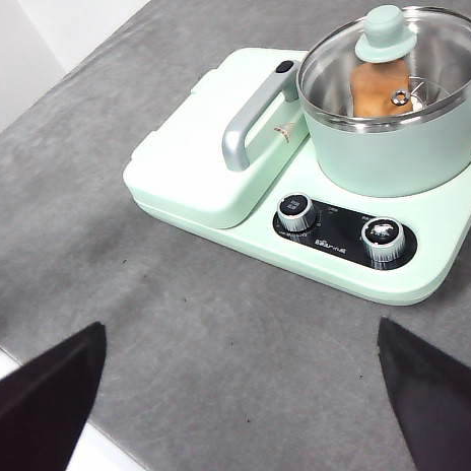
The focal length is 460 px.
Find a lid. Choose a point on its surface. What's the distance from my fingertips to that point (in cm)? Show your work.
Where the fingertips would meet: pixel (245, 335), depth ≈ 12.3 cm
Lid: pixel (444, 45), depth ≈ 41.3 cm
Ahead = object depth - fingertip depth = 41.3 - 12.3 = 29.0 cm
Right of the fingertips ≈ 18.1 cm
Down from the fingertips ≈ -19.2 cm
Total distance = sqrt(ahead^2 + right^2 + down^2) = sqrt(29.0^2 + 18.1^2 + (-19.2)^2) = 39.2 cm
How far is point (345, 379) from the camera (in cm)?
38.3
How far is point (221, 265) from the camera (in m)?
0.500
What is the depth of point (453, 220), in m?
0.382
